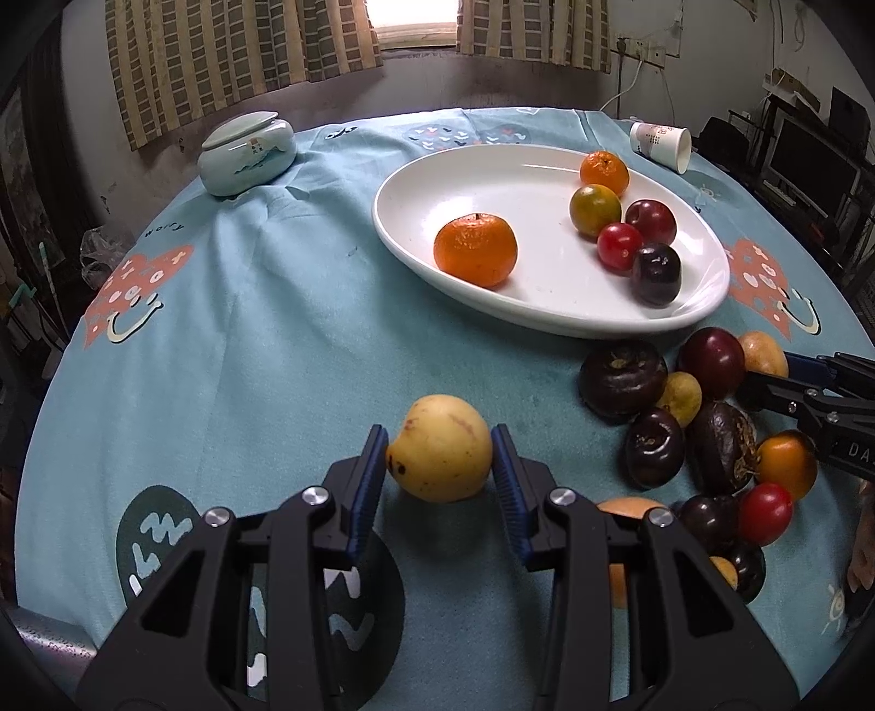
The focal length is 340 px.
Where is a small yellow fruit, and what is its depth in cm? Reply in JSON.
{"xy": [438, 465], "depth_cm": 10.1}
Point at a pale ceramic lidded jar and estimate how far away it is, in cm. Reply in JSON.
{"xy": [246, 153], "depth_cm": 29.7}
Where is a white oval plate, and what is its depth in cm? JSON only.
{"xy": [547, 323], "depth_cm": 13.6}
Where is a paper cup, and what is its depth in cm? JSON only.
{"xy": [662, 145], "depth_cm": 32.4}
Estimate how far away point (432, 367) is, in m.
0.16
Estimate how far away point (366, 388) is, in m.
0.15
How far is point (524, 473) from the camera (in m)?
0.09
